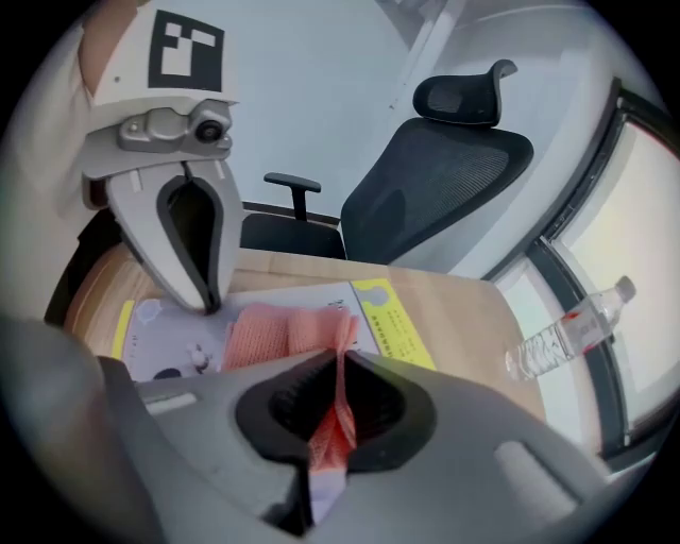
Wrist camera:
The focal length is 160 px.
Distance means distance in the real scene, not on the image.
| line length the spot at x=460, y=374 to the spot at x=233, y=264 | 25.5 centimetres |
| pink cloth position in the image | x=278, y=330 |
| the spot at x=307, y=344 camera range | 11.3 centimetres |
